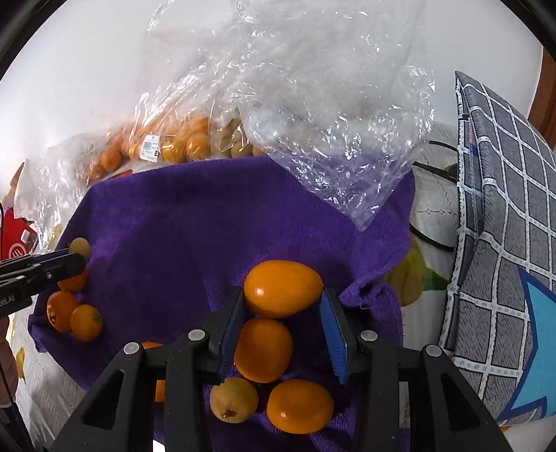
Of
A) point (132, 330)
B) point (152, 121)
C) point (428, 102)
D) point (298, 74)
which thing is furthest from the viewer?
point (152, 121)

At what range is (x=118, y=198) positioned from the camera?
216 mm

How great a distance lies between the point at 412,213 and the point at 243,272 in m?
0.144

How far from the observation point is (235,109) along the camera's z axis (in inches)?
8.34

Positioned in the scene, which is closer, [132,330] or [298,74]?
[132,330]

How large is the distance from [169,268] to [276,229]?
0.093 m

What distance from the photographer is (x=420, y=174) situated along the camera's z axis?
0.185m

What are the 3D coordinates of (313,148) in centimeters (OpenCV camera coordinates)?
(2.6, -5.8, 15.8)

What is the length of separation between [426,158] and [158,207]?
0.284m

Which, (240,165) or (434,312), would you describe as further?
(240,165)

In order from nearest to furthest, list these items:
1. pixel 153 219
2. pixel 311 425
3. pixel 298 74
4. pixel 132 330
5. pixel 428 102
pixel 311 425 → pixel 428 102 → pixel 132 330 → pixel 298 74 → pixel 153 219

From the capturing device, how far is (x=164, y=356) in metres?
0.066

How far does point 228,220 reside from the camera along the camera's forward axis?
182 mm

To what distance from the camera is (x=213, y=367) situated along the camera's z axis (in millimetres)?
63

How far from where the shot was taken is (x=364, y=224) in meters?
0.120

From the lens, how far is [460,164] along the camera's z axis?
0.453ft

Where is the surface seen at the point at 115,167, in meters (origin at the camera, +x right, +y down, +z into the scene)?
(-0.286, -0.107, 0.307)

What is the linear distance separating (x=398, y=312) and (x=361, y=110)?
130mm

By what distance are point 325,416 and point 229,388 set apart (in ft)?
0.162

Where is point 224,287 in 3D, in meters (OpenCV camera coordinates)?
(-0.036, 0.041, 0.144)

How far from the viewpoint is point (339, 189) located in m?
0.141

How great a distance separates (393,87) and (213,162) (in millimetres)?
153

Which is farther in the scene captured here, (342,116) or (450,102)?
(450,102)
